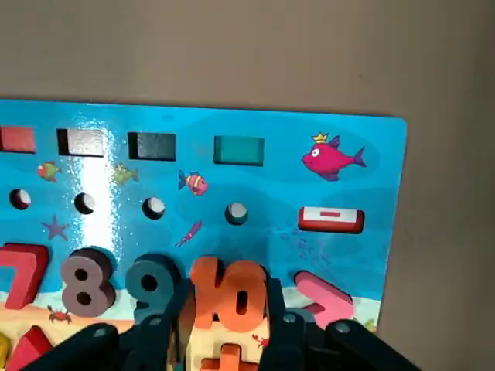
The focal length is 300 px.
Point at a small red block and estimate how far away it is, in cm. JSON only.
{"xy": [16, 138], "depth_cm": 15.9}
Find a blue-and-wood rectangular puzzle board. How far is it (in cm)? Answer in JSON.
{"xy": [274, 162], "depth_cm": 15.0}
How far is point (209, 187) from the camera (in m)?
0.15
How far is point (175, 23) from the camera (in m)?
0.14
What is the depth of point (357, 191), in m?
0.15
